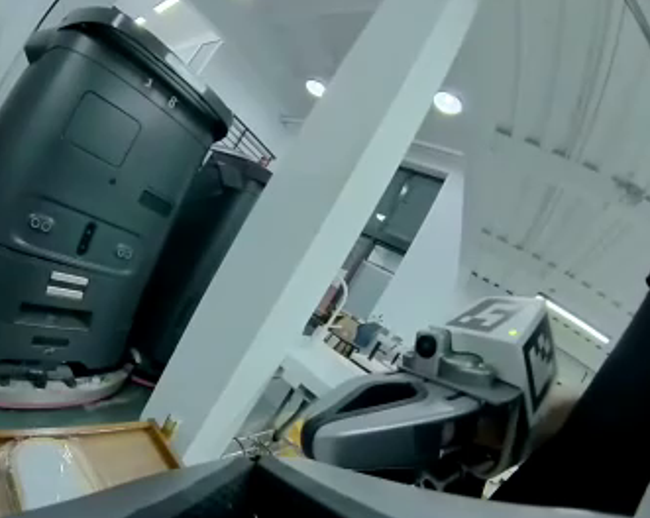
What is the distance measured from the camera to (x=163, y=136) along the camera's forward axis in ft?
2.213

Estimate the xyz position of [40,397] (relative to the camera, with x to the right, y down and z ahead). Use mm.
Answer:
(-745, 344, 496)

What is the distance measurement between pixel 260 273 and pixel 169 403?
48.8cm

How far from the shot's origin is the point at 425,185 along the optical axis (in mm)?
6797

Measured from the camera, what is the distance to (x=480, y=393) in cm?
17.1

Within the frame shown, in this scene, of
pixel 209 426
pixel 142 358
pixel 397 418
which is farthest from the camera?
pixel 142 358

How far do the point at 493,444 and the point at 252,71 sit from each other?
632.3cm

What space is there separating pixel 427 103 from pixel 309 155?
1.505 feet

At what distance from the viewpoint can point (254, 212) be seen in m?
0.850

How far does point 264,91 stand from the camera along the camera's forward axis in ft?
17.785

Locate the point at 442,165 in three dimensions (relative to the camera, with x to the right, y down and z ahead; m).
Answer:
(2.311, -1.838, 5.872)

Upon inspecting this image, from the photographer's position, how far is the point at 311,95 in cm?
540.8

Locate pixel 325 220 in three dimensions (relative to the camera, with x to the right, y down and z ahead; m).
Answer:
(0.001, -0.095, 0.747)

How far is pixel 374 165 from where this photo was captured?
83.4 centimetres

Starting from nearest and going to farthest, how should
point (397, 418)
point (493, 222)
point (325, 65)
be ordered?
point (397, 418) < point (493, 222) < point (325, 65)

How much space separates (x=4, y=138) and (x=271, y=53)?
219.27 inches

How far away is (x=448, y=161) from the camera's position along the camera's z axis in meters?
5.622

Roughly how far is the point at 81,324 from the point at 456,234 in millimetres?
6442

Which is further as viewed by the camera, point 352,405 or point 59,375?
point 59,375

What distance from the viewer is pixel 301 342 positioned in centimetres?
118.2

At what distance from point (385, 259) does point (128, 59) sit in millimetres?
6315

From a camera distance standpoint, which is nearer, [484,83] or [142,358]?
[142,358]

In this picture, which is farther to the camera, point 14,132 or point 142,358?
point 142,358
